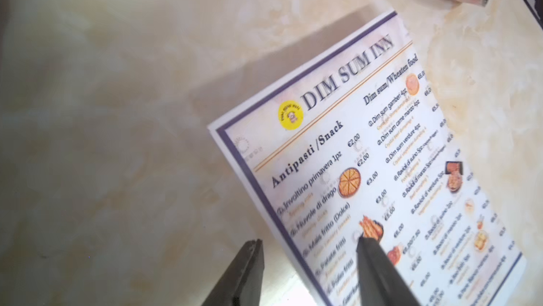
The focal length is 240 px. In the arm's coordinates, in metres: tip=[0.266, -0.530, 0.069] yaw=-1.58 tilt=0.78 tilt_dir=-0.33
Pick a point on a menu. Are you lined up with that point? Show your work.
Menu: at (342, 150)
Spot straight below the gripper: (281, 233)
Offset right in the picture ≈ 0.035 m
Offset up in the picture ≈ 0.044 m
Picture right, in the arm's axes = (cos(yaw), sin(yaw)) = (cos(-1.58), sin(-1.58)) = (-0.009, -1.000)
Picture up, in the arm's axes = (-sin(yaw), cos(yaw)) = (1.000, -0.009)
Move = offset right × picture right + offset up × picture up = 0.035 × (-0.009, -1.000) + 0.044 × (1.000, -0.009) = (0.044, -0.035) m
Goal = tip + move = (0.266, -0.530) + (0.044, -0.035) = (0.310, -0.565) m
Length of the move = √(0.044² + (-0.035)²) = 0.056 m
Lined up (within 0.02 m)? 0.056 ≥ 0.02, so no
